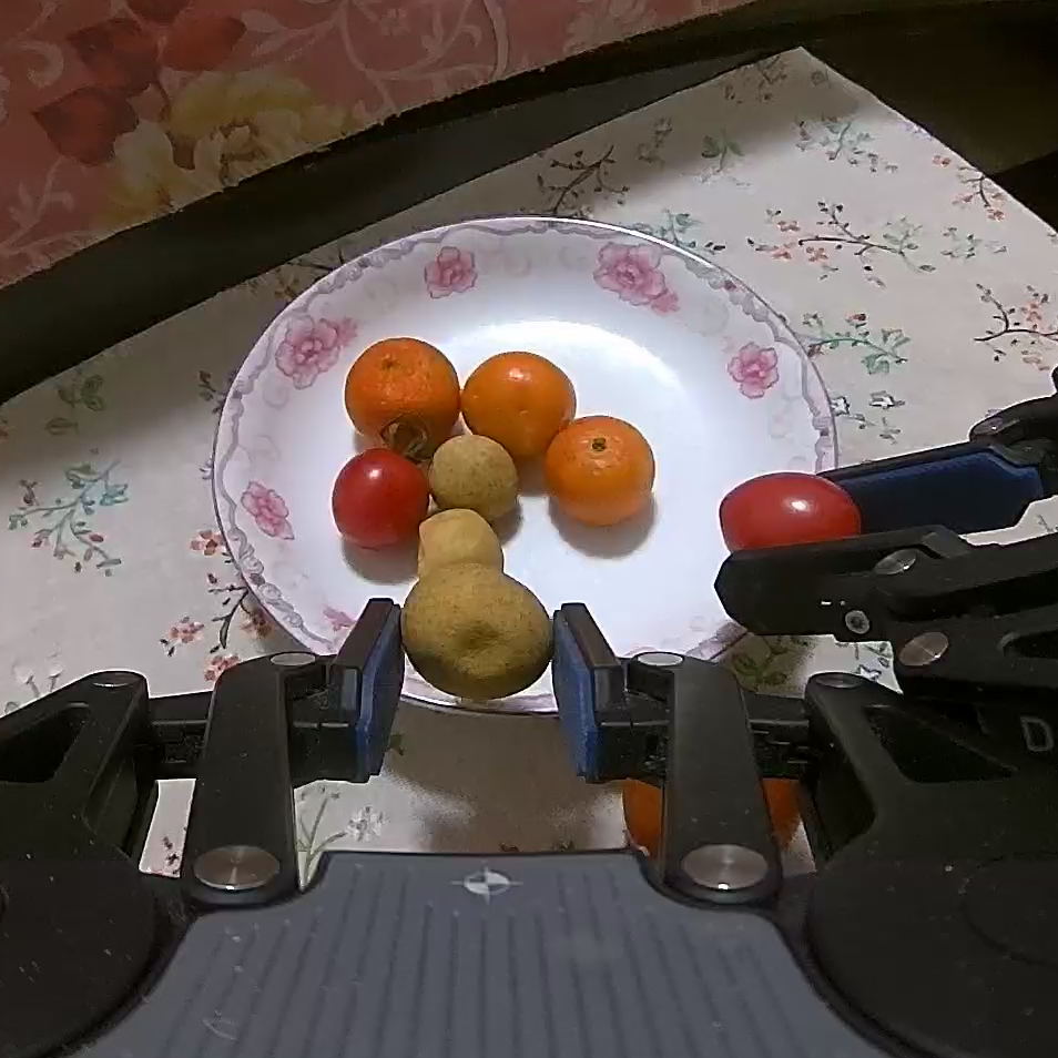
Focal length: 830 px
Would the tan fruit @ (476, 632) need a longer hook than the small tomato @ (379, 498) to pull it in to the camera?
No.
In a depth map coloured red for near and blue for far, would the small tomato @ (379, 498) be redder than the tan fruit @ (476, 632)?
No.
